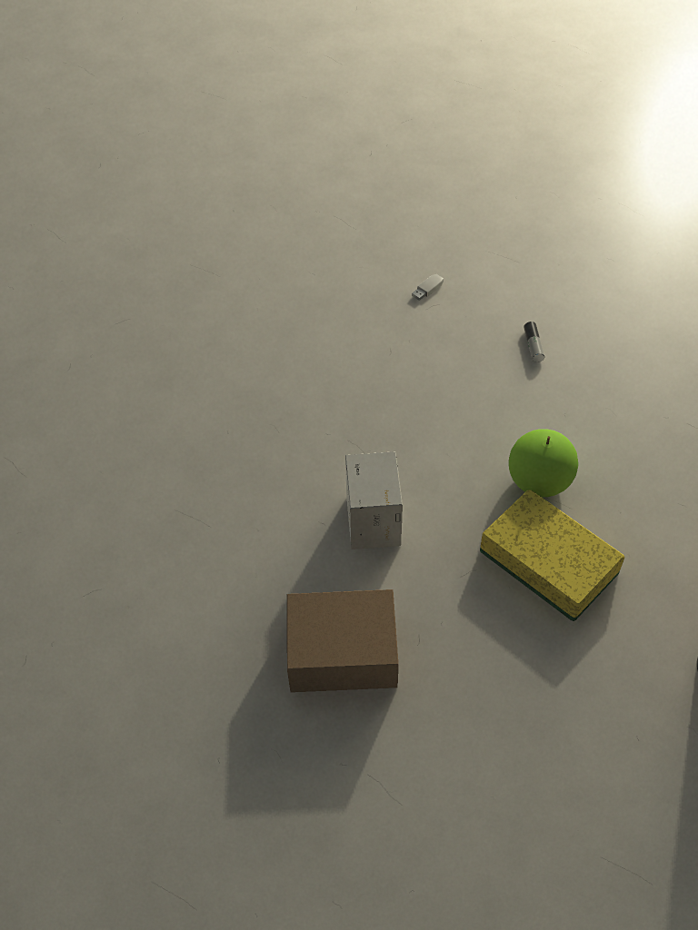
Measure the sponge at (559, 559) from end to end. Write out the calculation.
True size ≈ 11.7 cm
Endpoints: (500, 515), (602, 591)
Apparent size = √((602 - 500)² + (591 - 515)²) = 127 px
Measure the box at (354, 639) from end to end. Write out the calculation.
True size ≈ 9.5 cm
Endpoints: (287, 643), (397, 638)
Apparent size = √((397 - 287)² + (643 - 638)²) = 110 px
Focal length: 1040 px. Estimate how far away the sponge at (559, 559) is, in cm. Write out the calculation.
Distance = focal length × true size / apparent size = 1040 × 11.7 / 127 = 95.8 cm
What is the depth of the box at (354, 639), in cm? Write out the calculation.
Distance = focal length × true size / apparent size = 1040 × 9.5 / 110 = 89.8 cm
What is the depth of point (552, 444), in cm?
100.5
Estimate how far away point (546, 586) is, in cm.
95.4
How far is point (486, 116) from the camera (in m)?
1.425
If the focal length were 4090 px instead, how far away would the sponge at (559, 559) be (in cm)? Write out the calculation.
Distance = focal length × true size / apparent size = 4090 × 11.7 / 127 = 376.8 cm
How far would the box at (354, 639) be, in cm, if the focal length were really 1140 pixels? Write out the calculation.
Distance = focal length × true size / apparent size = 1140 × 9.5 / 110 = 98.5 cm
